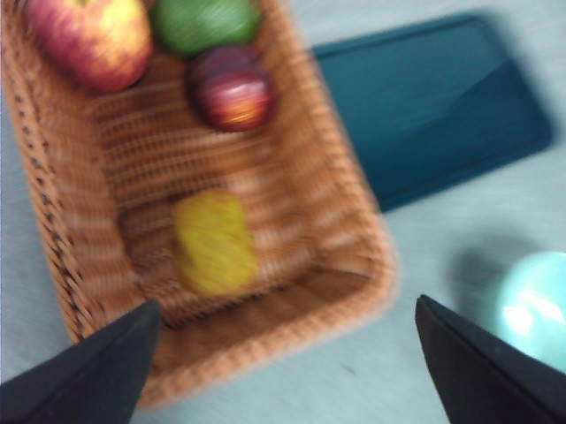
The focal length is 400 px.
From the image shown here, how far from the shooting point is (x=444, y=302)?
0.33m

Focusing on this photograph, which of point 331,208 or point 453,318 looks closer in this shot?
point 453,318

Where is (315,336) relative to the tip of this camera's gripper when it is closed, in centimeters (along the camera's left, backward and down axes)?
(-1.4, -11.5, 4.4)

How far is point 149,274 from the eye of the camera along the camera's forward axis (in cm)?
28.3

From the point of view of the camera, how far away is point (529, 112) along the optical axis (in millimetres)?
395

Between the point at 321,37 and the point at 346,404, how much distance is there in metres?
0.31

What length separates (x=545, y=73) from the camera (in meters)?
0.41

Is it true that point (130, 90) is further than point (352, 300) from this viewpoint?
Yes

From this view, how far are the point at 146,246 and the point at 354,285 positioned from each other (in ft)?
0.49

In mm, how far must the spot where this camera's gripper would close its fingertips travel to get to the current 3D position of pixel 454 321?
46

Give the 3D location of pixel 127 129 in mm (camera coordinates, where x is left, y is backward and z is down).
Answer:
(122, -304, -63)

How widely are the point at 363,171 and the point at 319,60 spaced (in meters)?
0.11

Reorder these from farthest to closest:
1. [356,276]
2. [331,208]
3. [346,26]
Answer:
[346,26] → [331,208] → [356,276]

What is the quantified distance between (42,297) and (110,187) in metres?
0.09

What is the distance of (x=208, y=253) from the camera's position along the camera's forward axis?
9.73 inches

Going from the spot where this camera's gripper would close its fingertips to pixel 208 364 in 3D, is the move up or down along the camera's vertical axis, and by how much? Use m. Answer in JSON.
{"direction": "down", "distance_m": 0.055}

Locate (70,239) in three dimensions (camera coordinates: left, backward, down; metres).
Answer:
(0.126, -0.231, 0.016)

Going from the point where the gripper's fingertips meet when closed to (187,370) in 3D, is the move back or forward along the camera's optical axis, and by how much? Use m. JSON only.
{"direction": "forward", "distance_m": 0.100}

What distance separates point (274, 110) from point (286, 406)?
21.2 cm

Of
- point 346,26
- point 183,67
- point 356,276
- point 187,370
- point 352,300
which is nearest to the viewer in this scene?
point 187,370

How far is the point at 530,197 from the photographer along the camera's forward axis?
0.37 metres

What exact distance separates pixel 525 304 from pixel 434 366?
284 mm

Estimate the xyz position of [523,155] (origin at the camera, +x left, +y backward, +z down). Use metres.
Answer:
(-0.219, -0.379, -0.053)

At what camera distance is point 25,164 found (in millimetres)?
237

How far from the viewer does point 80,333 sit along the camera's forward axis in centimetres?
21.9

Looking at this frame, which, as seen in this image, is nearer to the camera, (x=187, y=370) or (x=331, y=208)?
(x=187, y=370)

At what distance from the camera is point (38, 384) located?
7.8cm
